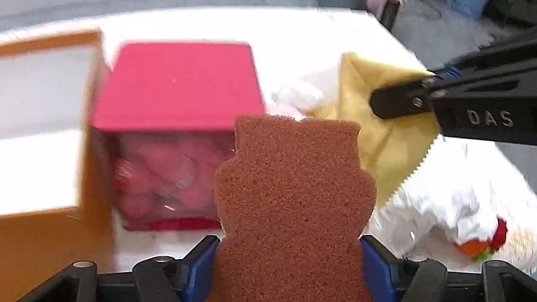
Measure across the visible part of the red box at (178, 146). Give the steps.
Physical span: about 16.0 cm
Edges: (178, 42), (178, 229)
Span in the image = 229 - 42 = 187 px
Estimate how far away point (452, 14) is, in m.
2.157
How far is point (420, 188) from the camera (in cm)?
28.8
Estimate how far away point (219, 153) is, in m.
0.247
